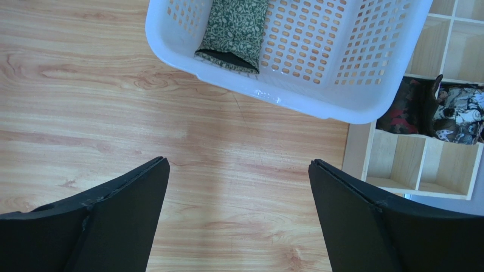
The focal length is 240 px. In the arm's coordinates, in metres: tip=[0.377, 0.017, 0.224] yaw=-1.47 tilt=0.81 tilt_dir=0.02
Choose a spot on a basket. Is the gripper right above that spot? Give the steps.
Basket: pixel (338, 44)
Where the gripper would land: (228, 136)
Error right in the picture ~ 0.161 m
Error up in the picture ~ 0.130 m
Picture right, in the arm's axes = (cos(yaw), sin(yaw)) = (cos(-1.47), sin(-1.47)) = (0.101, -0.995)
Picture up, in the arm's axes = (-sin(yaw), cos(yaw)) = (0.995, 0.101)
Move = error right * picture right + error up * picture up = 0.161 * (0.101, -0.995) + 0.130 * (0.995, 0.101) = (0.146, -0.147) m
Target = tip + move = (0.377, 0.017) + (0.146, -0.147) = (0.523, -0.130) m
Length of the move = sqrt(0.146**2 + (-0.147)**2) = 0.207 m
Lined up (within 0.02 m)? 0.207 >= 0.02, so no
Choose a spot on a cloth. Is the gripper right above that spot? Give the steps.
Cloth: pixel (231, 45)
Where the gripper would land: (228, 136)
Error right in the picture ~ 0.005 m
Error up in the picture ~ 0.122 m
Picture right, in the arm's axes = (cos(yaw), sin(yaw)) = (cos(-1.47), sin(-1.47)) = (0.101, -0.995)
Picture up, in the arm's axes = (-sin(yaw), cos(yaw)) = (0.995, 0.101)
Move = error right * picture right + error up * picture up = 0.005 * (0.101, -0.995) + 0.122 * (0.995, 0.101) = (0.122, 0.007) m
Target = tip + move = (0.377, 0.017) + (0.122, 0.007) = (0.499, 0.024) m
Length of the move = sqrt(0.122**2 + 0.007**2) = 0.122 m
Lined up (within 0.02 m)? 0.122 >= 0.02, so no
